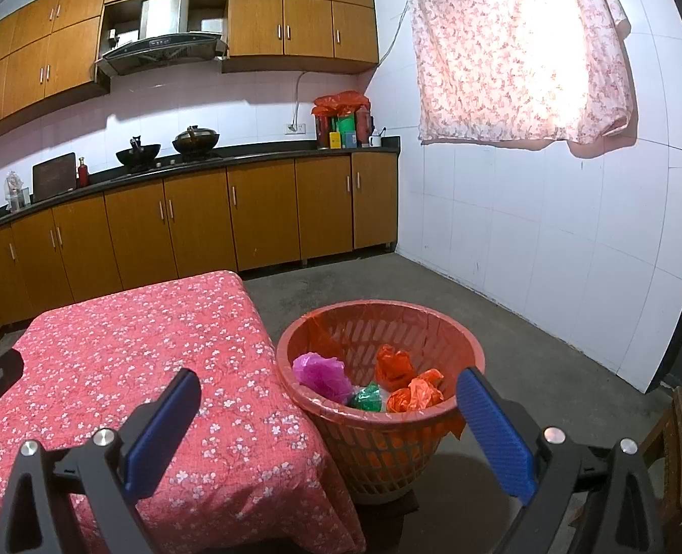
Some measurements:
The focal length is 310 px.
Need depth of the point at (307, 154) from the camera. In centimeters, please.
179.7 centimeters
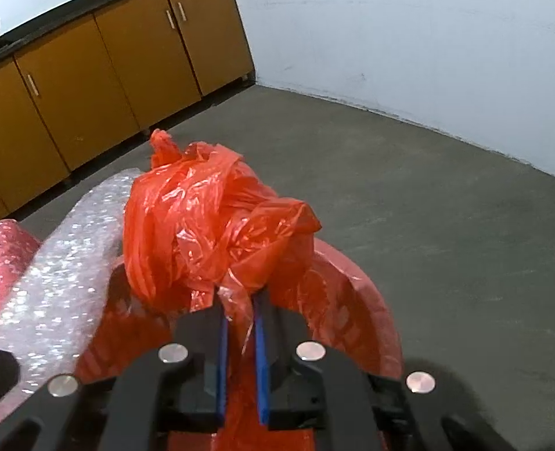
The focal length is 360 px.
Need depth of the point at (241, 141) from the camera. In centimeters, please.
148.5 centimeters
